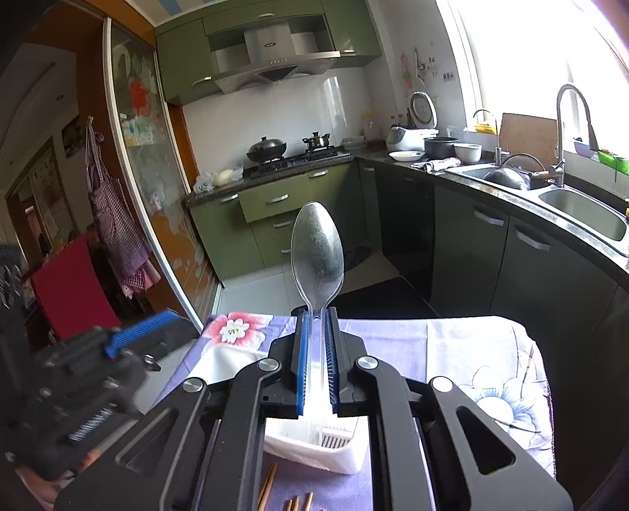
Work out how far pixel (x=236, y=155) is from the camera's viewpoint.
Roughly 195.3 cm from the viewpoint.
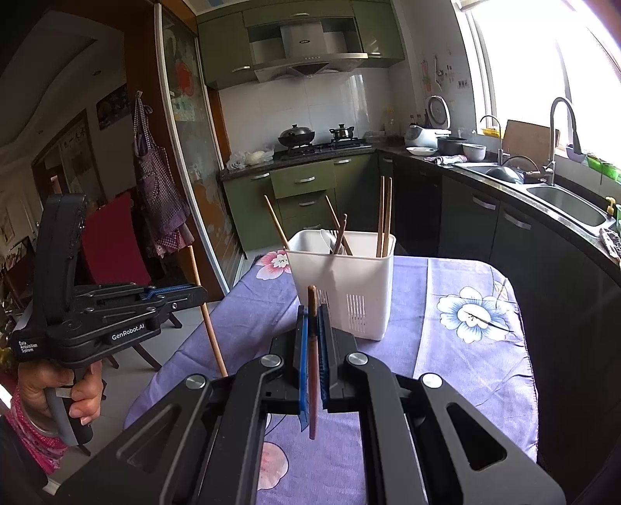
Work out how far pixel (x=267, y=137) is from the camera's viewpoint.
Roughly 210.9 cm from the viewpoint.
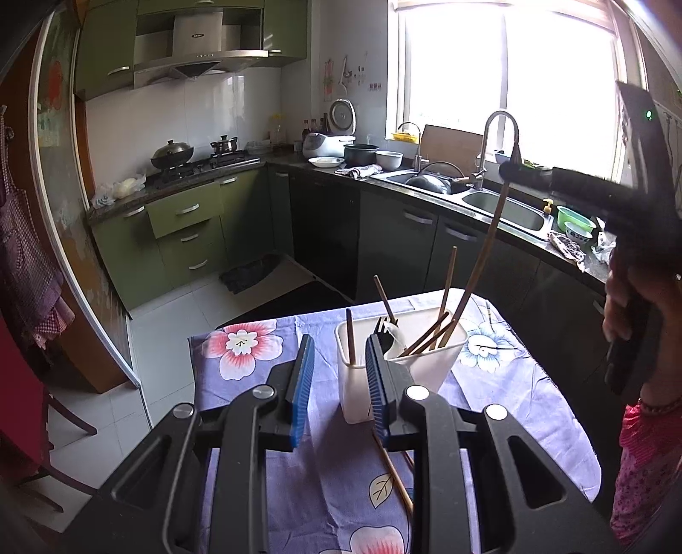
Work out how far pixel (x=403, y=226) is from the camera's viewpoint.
Roughly 104.4 cm from the viewpoint.
